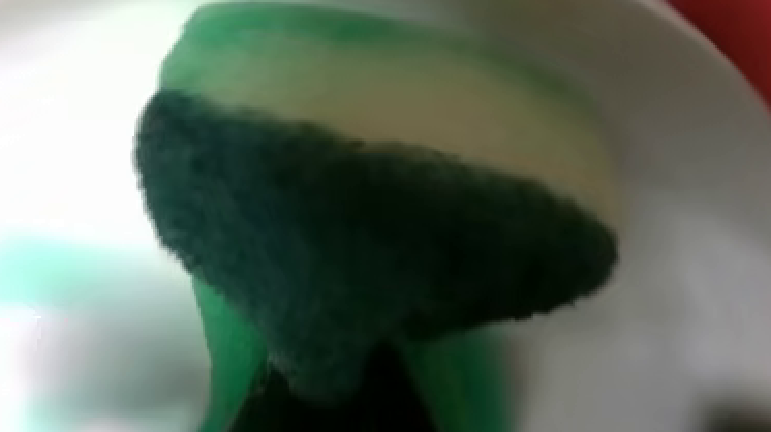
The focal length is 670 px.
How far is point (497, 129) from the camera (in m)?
0.101
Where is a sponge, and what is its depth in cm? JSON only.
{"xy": [377, 168], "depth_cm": 9.4}
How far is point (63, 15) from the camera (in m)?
0.084
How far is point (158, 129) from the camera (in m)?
0.089
